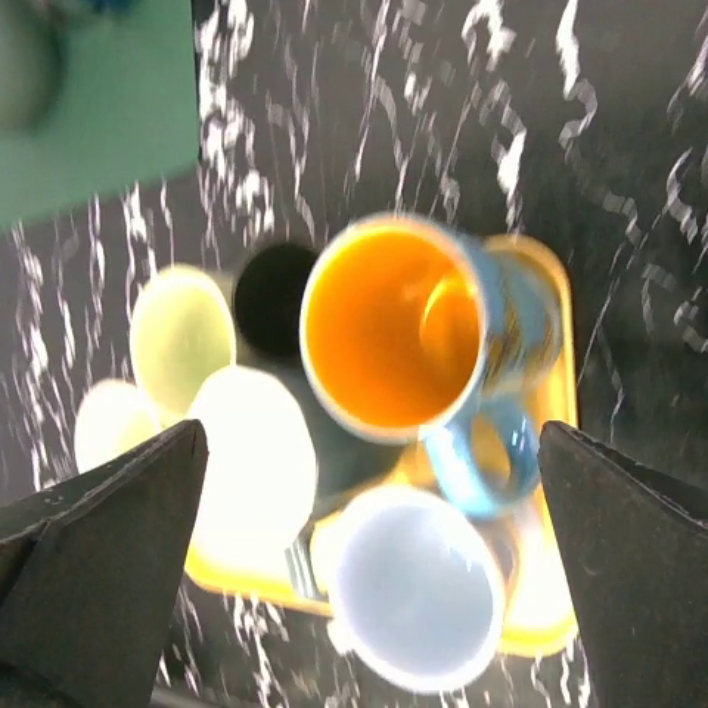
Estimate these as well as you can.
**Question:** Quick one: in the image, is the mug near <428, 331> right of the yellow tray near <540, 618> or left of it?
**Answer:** left

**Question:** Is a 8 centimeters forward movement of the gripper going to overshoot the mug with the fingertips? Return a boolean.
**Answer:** false

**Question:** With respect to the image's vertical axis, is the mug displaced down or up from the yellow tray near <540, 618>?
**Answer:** up

